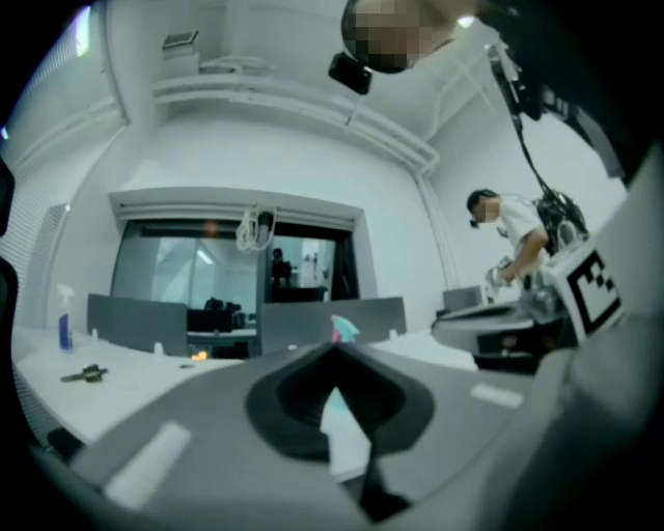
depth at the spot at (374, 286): 3.7 feet
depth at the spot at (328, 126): 4.8 feet
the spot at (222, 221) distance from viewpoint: 4.0 feet
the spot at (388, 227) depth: 4.4 feet
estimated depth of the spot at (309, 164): 4.0 feet
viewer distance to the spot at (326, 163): 4.2 feet
